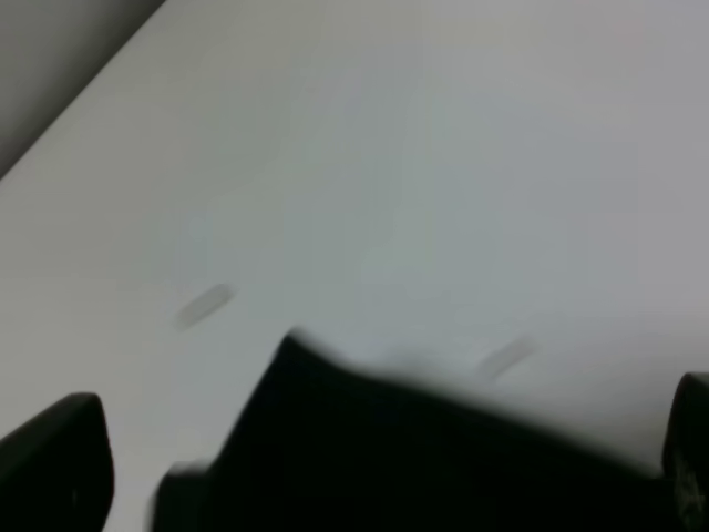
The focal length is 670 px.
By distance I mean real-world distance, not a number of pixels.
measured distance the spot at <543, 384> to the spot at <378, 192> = 5.3 inches.
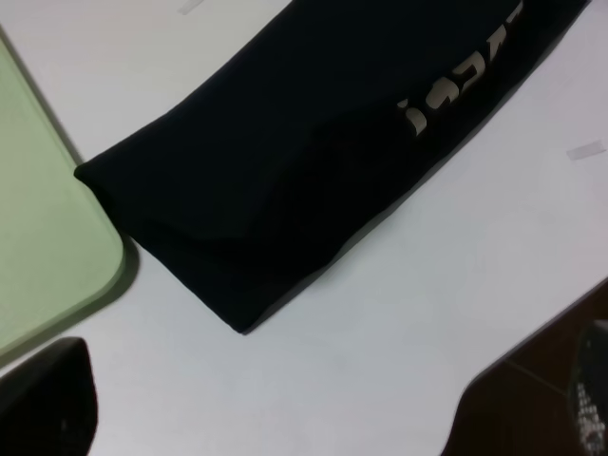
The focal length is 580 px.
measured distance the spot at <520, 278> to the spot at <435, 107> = 5.5 inches.
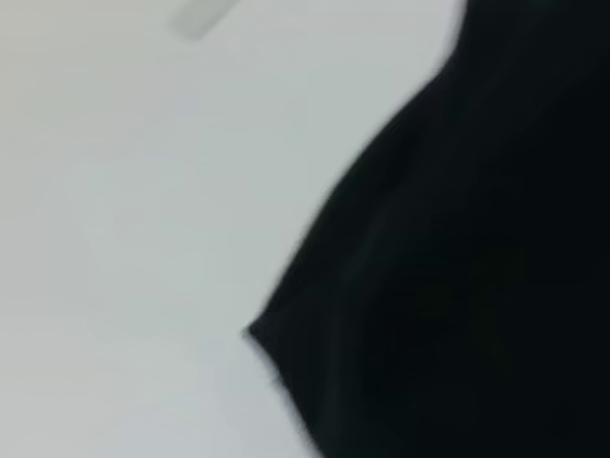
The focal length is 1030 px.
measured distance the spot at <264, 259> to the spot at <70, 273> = 2.0 inches.
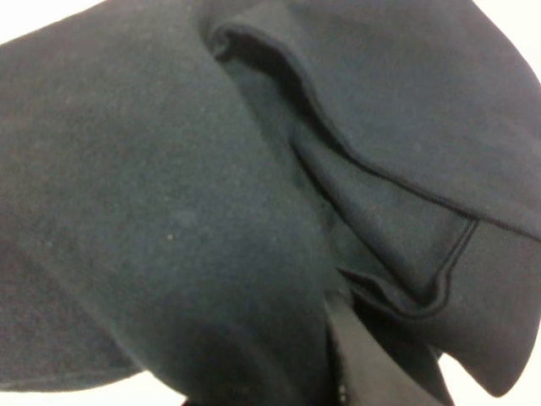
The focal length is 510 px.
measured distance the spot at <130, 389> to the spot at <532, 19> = 13.4 inches.
